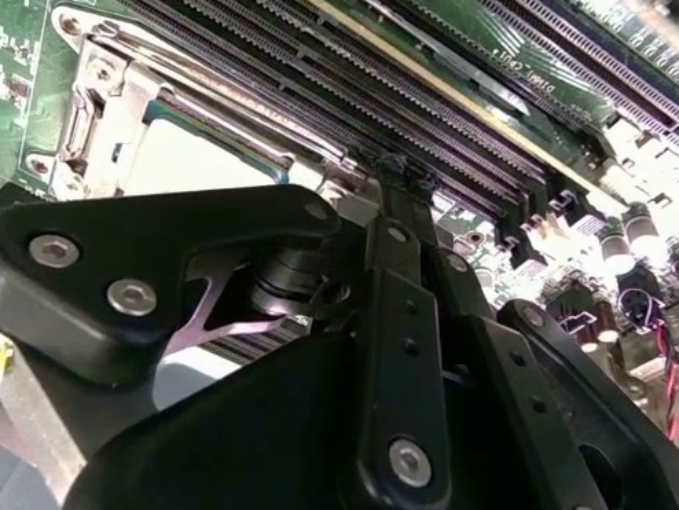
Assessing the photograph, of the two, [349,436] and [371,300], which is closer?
[349,436]

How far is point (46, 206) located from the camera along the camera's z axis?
3.13 inches

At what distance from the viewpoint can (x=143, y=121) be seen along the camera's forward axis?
0.147 metres

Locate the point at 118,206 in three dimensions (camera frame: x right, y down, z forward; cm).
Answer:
(-3.5, -0.8, 8.7)

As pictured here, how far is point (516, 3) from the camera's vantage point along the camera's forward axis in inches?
4.18

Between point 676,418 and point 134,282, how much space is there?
0.563ft

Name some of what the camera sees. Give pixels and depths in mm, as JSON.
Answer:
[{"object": "cpu", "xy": [210, 153], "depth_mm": 150}, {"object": "cover", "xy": [101, 109], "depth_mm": 150}]

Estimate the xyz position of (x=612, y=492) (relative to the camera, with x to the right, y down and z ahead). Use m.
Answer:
(0.044, 0.038, 0.088)

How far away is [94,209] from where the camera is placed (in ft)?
0.276

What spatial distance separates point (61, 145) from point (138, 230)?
3.77 inches

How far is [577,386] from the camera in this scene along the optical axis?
101 millimetres

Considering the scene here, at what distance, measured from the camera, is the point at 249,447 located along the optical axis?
0.065 m

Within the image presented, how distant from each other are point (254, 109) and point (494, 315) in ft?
0.265

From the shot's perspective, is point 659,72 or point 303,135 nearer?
point 659,72

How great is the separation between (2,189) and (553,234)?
171mm

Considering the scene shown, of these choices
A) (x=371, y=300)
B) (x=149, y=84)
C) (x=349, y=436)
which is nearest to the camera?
(x=349, y=436)

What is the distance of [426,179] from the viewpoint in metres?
0.150

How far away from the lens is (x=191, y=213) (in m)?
0.094
